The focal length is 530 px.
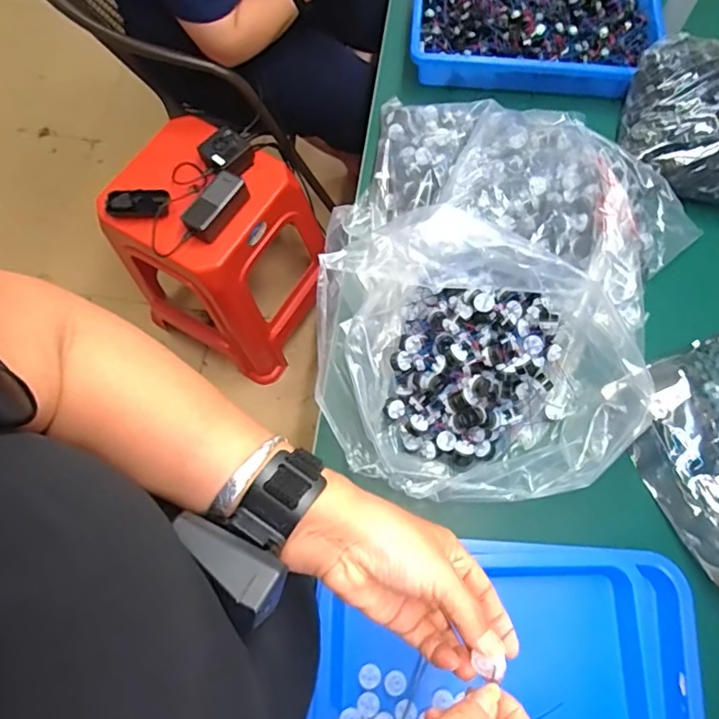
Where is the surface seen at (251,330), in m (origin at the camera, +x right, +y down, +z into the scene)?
(-0.256, -0.070, 1.332)

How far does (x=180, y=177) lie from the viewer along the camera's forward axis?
1095 mm

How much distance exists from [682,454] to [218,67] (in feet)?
3.350

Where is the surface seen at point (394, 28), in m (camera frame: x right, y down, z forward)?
(0.058, -0.533, 0.849)

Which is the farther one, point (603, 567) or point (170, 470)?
point (603, 567)

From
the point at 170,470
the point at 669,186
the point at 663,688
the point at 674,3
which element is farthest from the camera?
the point at 674,3

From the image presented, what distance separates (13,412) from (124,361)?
0.072 meters

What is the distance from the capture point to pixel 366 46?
1117 millimetres

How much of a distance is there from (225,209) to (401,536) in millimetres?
839

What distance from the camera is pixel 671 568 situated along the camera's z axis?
534mm

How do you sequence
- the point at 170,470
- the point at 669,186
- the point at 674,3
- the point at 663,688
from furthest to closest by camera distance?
the point at 674,3
the point at 669,186
the point at 663,688
the point at 170,470

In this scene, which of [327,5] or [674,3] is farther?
[327,5]

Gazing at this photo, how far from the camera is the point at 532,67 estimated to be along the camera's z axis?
73.8cm

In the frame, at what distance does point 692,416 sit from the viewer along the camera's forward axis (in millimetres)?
581

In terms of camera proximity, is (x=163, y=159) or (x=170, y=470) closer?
(x=170, y=470)

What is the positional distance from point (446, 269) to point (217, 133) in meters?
0.733

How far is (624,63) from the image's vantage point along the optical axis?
0.731 metres

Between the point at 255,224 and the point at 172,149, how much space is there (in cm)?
22.7

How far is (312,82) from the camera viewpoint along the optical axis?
3.772 ft

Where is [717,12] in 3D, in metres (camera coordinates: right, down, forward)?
(0.649, -0.628, 0.895)

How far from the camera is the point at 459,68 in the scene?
0.764m

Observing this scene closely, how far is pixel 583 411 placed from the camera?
1.982 ft

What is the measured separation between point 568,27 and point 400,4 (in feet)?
0.915
